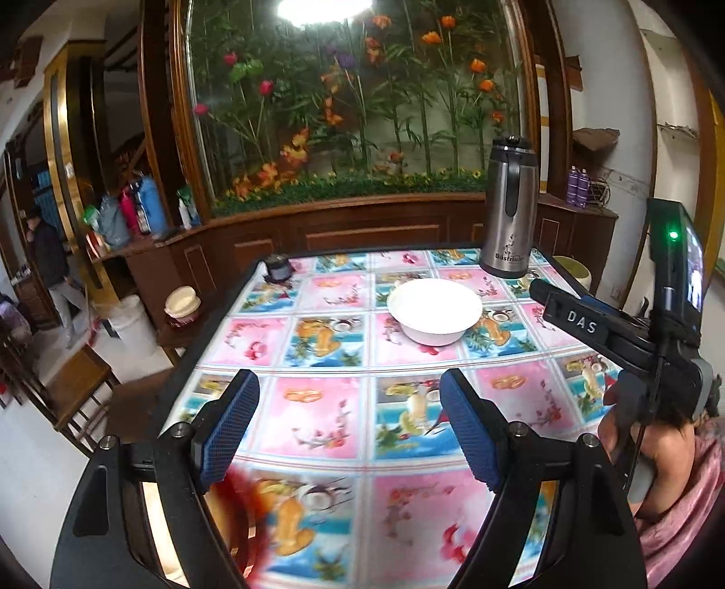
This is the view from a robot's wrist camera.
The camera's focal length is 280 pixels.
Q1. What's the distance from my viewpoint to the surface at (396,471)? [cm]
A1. 26.3 centimetres

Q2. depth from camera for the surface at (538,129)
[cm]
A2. 101.0 centimetres

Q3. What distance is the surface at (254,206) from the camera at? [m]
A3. 1.363 metres

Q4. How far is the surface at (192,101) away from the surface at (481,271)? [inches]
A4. 61.9 inches

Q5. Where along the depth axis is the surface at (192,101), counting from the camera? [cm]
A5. 104.3 centimetres

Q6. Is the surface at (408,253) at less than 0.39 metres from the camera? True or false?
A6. false

